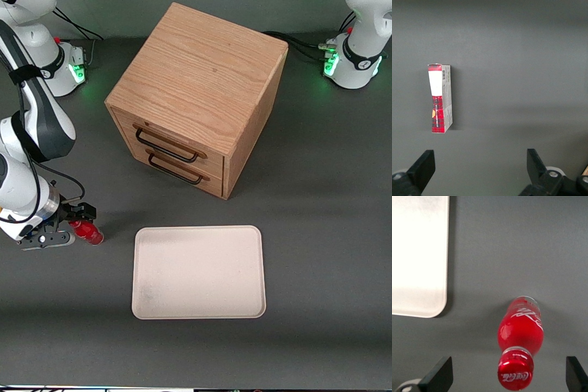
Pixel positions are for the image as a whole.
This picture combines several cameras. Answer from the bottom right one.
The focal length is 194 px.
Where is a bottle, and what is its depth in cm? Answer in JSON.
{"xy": [516, 370], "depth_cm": 14.2}
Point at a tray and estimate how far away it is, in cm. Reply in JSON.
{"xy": [401, 239], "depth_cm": 31.2}
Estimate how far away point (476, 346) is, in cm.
33.8
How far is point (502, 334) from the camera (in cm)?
19.8
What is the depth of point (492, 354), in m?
0.34
